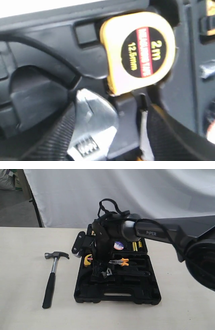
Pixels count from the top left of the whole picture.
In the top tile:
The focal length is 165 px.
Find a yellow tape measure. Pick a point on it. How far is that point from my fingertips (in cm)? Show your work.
Where the fingertips would meet: at (109, 120), depth ≈ 12.0 cm
Yellow tape measure: at (139, 50), depth ≈ 13.6 cm
Ahead = object depth - fingertip depth = 13.6 - 12.0 = 1.6 cm
Right of the fingertips ≈ 2.5 cm
Down from the fingertips ≈ -5.3 cm
Distance = √(ahead² + right² + down²) = √(1.6² + 2.5² + (-5.3)²) = 6.1 cm
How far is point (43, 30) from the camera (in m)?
0.112
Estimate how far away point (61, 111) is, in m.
0.098
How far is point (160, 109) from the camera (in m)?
0.107
